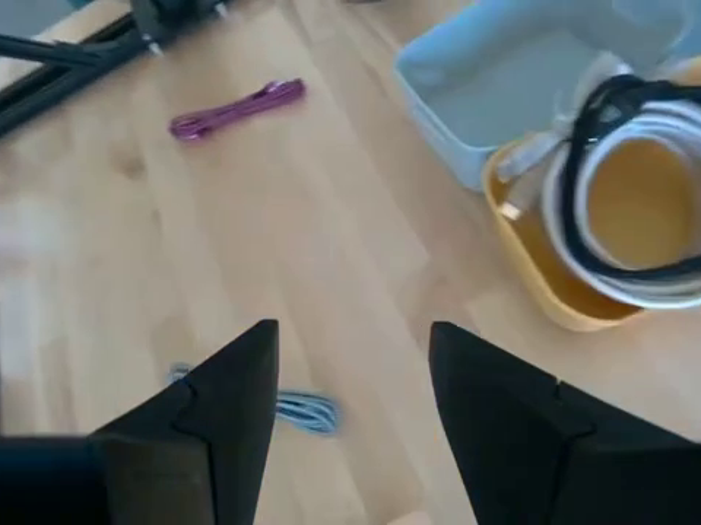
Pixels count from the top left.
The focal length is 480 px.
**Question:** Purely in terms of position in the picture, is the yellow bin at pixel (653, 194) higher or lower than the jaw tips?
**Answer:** higher

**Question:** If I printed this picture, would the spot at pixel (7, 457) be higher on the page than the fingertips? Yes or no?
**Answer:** no

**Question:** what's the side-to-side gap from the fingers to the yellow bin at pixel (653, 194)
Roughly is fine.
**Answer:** right by 10 in

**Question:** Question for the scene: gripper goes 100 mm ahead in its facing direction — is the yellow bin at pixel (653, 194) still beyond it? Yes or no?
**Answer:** yes

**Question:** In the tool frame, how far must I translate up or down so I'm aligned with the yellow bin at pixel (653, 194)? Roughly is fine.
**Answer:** down by 1 in

